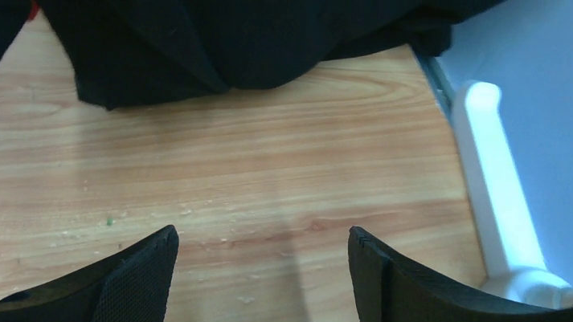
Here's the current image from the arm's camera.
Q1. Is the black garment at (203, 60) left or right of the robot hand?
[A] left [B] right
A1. A

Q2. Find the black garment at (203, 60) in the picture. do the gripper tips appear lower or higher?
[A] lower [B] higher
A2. A

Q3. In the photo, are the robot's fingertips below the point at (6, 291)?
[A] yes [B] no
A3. B

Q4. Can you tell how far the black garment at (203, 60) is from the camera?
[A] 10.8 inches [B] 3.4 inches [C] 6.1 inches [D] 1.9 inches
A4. C

